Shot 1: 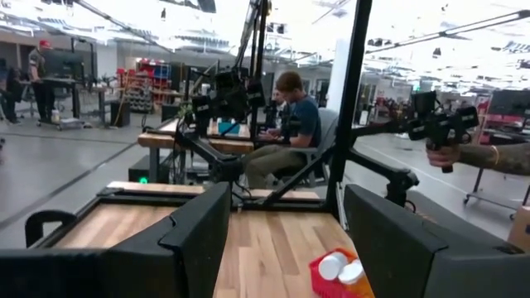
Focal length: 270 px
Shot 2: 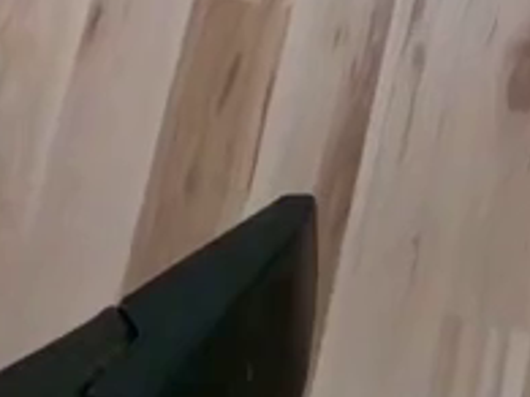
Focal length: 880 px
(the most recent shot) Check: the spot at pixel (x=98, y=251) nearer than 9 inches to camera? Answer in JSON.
{"answer": false}

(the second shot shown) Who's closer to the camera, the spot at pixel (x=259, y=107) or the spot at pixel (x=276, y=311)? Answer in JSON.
{"answer": "spot at pixel (x=276, y=311)"}

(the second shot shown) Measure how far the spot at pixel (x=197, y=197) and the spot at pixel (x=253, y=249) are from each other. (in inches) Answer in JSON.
{"answer_in": 12.0}

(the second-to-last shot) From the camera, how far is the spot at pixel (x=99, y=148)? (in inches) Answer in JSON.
{"answer_in": 174.7}

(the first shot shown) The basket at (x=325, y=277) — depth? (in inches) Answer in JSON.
{"answer_in": 19.0}

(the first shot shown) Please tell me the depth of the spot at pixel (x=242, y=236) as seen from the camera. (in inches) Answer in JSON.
{"answer_in": 28.0}

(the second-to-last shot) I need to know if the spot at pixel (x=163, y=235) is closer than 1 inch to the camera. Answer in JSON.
{"answer": false}

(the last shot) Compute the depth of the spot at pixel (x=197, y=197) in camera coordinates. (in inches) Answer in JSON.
{"answer_in": 15.5}

